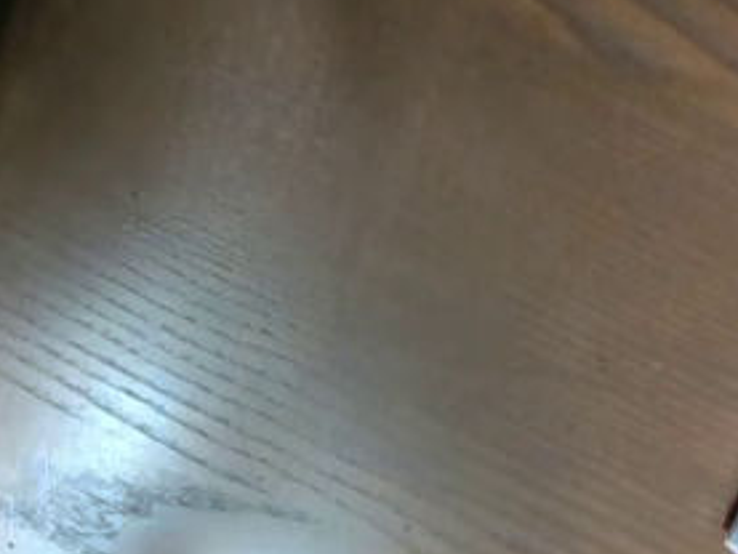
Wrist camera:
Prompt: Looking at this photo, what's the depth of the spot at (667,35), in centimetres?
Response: approximately 28.7 cm

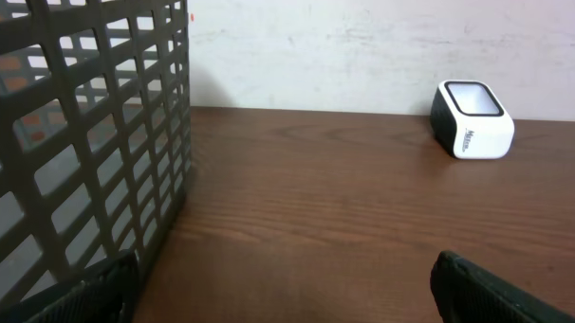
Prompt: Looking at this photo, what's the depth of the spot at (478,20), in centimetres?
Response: approximately 52.1 cm

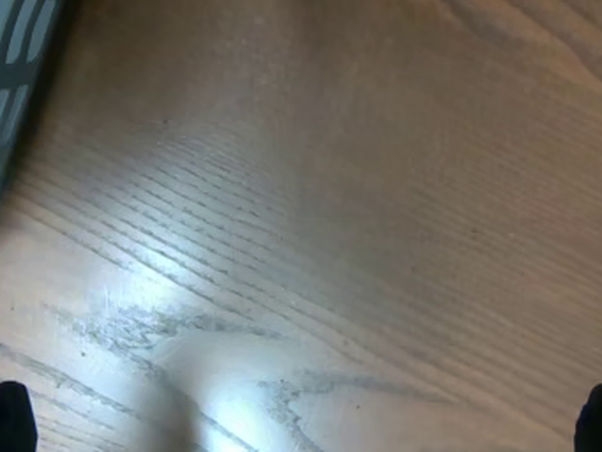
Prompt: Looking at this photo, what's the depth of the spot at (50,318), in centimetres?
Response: approximately 30.7 cm

